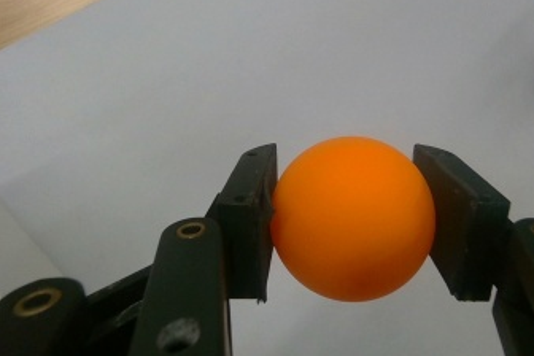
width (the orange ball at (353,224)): 4.2 cm
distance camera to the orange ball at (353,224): 8.0 cm
